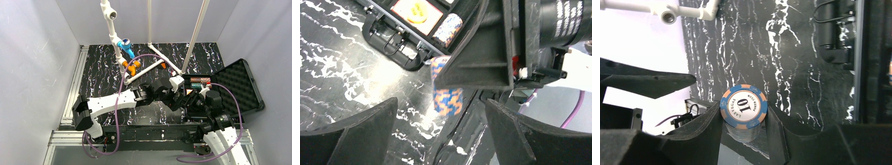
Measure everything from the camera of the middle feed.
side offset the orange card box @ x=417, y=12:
left by 5.1 cm
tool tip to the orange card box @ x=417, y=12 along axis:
22.6 cm
